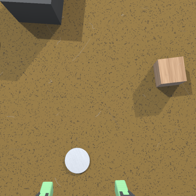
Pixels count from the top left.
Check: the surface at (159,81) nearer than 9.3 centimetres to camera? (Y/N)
N

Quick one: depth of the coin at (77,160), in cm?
19.4 centimetres

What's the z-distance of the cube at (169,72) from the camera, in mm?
181 millimetres

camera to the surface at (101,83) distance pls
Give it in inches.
7.9 inches

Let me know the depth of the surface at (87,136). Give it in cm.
19.7 centimetres

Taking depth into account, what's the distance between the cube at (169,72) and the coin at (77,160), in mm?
100 millimetres

